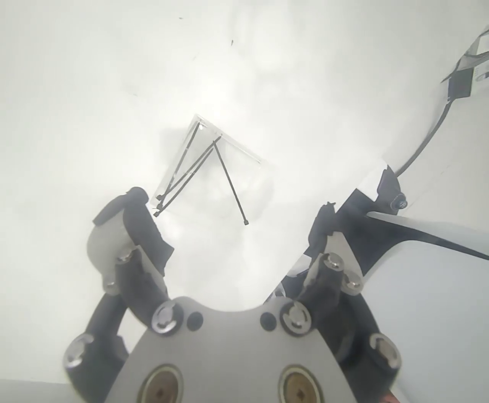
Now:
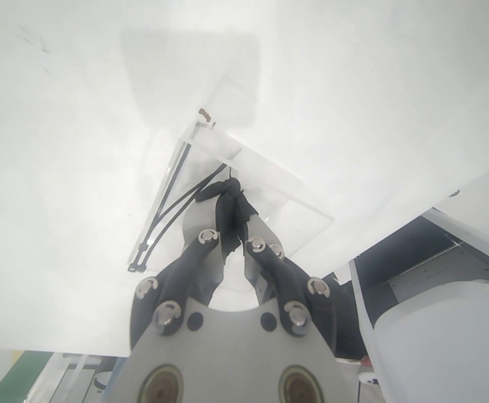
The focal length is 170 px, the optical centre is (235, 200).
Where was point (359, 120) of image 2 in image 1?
[295, 129]
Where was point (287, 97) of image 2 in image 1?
[255, 116]
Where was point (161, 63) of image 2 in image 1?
[192, 100]
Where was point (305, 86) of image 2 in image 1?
[263, 111]
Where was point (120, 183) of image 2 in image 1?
[157, 169]
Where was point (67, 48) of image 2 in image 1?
[146, 93]
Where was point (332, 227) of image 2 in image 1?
[297, 202]
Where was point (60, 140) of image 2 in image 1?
[127, 140]
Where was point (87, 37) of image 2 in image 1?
[157, 89]
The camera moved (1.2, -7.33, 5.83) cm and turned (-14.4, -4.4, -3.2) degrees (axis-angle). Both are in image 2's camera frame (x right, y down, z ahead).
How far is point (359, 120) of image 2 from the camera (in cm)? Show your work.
Same point in image 1: (295, 129)
Lens distortion: small
Corrected for the turn = (295, 129) rotated by (14.4, 4.4, 3.2) degrees = (327, 73)
Shift in y = 73 - 120 = -47 px
Pixels from centre = 73 - 200 = -127 px
Depth = (focal length · move down - pixels from centre · move ahead) / shift = (170 · (-7.33) - (-127) · 5.83) / (-47) = (-1246.1 - (-740.41)) / (-47) = -505.69 / (-47) = 10.8 cm
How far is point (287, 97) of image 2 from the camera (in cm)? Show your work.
Same point in image 1: (255, 116)
Lens distortion: small
Corrected for the turn = (255, 116) rotated by (14.4, 4.4, 3.2) degrees = (280, 54)
Shift in y = 54 - 97 = -43 px
Pixels from centre = 54 - 200 = -146 px
Depth = (focal length · move down - pixels from centre · move ahead) / shift = (170 · (-7.33) - (-146) · 5.83) / (-43) = (-1246.1 - (-851.18)) / (-43) = -394.92 / (-43) = 9.2 cm
